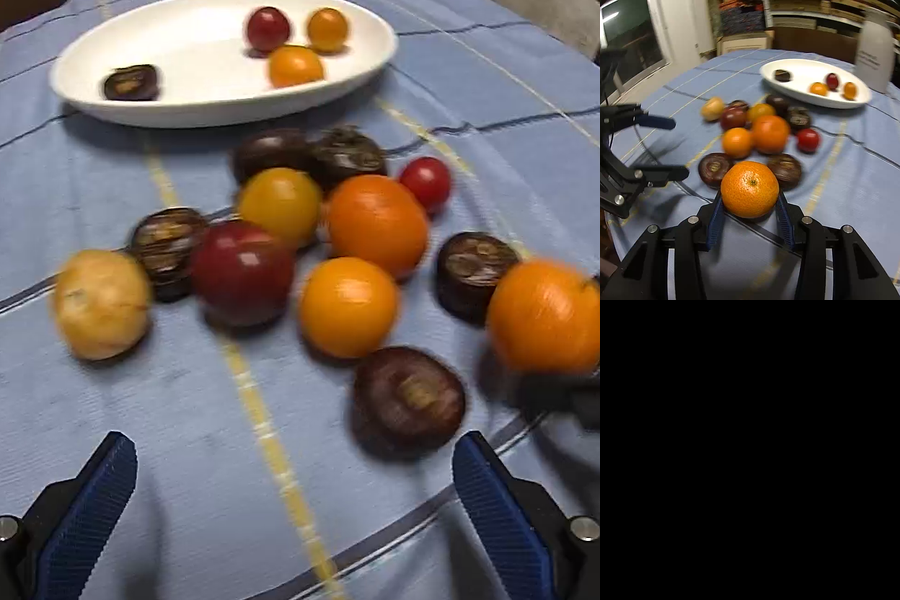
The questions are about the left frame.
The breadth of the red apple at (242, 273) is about 3.8 cm.
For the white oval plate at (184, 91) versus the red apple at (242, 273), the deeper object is the white oval plate.
